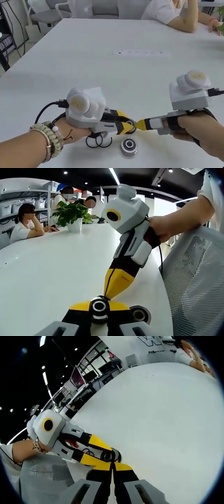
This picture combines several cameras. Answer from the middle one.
estimated depth of the potted plant at (70, 214)	65.9 centimetres
depth reading for the wheel at (99, 310)	9.2 centimetres
farther one between the point at (164, 279) and the point at (140, 245)	the point at (164, 279)
Distance (the point at (33, 312), the potted plant at (70, 214))	75.2 centimetres
camera-nearest of the point at (165, 297) and the point at (155, 286)	the point at (165, 297)
depth to the point at (47, 311)	9.4 centimetres
